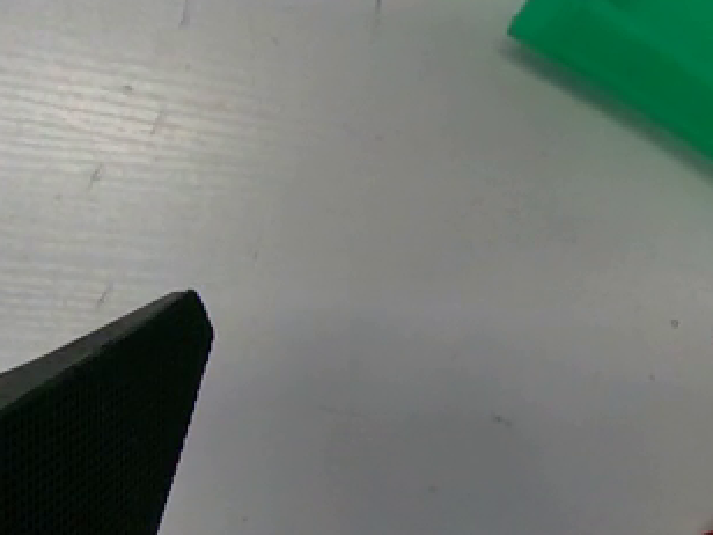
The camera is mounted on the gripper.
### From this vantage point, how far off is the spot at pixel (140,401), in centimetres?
13.2cm.

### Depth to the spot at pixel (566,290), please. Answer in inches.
13.1in.

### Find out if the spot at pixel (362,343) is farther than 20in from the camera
No.

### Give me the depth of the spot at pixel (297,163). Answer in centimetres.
31.9cm.

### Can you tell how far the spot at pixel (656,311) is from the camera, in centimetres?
33.8cm.

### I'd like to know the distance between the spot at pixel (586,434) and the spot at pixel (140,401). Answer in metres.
0.239m.

